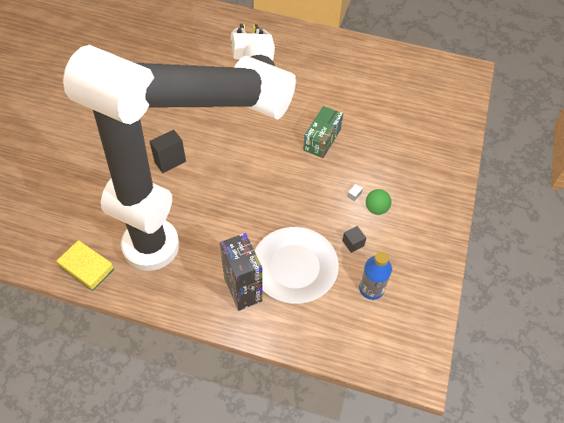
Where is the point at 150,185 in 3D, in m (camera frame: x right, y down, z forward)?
(-0.277, -0.055, 1.243)

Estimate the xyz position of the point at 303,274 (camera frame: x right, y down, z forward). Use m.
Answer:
(0.053, 0.153, 1.429)

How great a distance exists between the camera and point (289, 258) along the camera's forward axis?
145.2 cm

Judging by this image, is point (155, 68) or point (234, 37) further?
point (234, 37)

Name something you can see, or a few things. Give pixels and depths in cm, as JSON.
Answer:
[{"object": "box", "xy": [322, 132], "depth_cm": 160.0}, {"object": "sponge", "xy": [85, 265], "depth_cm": 140.0}, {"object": "bottle", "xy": [376, 276], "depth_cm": 130.9}]

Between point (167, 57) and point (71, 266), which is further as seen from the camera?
point (167, 57)

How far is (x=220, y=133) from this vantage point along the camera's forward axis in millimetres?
1681

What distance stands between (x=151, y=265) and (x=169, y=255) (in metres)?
0.049

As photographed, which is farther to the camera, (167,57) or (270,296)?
(167,57)

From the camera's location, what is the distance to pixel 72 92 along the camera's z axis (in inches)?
40.05

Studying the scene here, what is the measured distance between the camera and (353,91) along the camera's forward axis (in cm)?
178.8

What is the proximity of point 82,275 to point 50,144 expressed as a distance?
45.8 cm

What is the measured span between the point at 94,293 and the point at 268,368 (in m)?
0.997

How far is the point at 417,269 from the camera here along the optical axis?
1.447m

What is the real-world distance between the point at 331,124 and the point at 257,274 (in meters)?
0.547

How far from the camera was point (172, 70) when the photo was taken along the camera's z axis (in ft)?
3.567

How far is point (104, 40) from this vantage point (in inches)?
74.29

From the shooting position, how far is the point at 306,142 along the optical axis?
161.8cm
